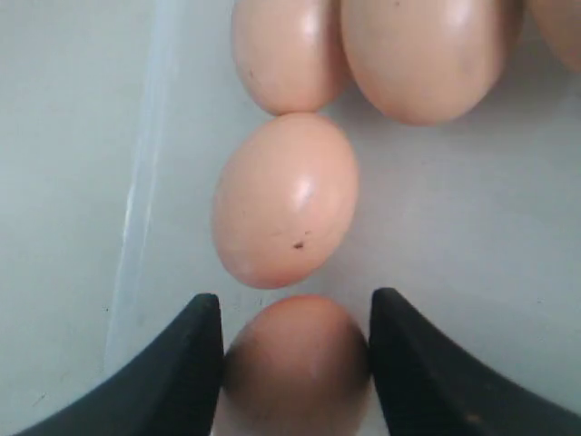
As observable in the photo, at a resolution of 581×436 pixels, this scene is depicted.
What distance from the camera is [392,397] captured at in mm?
70

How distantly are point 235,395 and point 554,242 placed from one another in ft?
0.285

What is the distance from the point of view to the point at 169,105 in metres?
0.243

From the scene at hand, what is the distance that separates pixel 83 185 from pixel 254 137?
222 mm

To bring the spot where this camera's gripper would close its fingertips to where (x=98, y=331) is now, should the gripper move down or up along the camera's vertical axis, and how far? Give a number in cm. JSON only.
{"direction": "down", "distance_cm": 4.5}

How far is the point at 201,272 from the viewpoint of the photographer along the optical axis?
20.8 cm

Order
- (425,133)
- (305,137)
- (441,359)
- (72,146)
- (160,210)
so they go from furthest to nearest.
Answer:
(72,146), (160,210), (425,133), (305,137), (441,359)

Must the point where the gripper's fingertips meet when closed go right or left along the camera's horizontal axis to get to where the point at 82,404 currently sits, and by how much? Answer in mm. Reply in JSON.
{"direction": "left", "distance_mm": 33}

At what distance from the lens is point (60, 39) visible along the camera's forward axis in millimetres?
367

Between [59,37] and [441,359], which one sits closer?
[441,359]

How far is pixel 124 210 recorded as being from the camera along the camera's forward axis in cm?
26.5

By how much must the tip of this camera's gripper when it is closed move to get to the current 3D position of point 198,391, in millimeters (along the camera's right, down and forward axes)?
(-20, 5, -28)

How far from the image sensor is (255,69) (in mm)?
125

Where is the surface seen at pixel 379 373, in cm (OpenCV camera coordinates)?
(2.1, 4.1, 10.7)

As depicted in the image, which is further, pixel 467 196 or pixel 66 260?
pixel 66 260

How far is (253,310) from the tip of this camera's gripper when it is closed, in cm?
6.5

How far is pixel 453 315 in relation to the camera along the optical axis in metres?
0.127

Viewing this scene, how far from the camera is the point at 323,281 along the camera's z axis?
0.159m

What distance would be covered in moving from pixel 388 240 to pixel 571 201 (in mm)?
51

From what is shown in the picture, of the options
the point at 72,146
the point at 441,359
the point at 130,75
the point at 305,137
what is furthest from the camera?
the point at 72,146

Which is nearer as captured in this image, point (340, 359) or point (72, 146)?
point (340, 359)

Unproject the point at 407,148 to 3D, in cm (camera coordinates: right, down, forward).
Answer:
(3.7, -1.6, 14.1)

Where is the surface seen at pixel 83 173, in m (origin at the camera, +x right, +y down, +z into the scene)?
(-0.141, -0.018, 0.309)

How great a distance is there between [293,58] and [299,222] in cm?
4.4

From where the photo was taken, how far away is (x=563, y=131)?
11.2 centimetres

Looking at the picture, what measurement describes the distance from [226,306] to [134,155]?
0.119 metres

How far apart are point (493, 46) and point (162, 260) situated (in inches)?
7.41
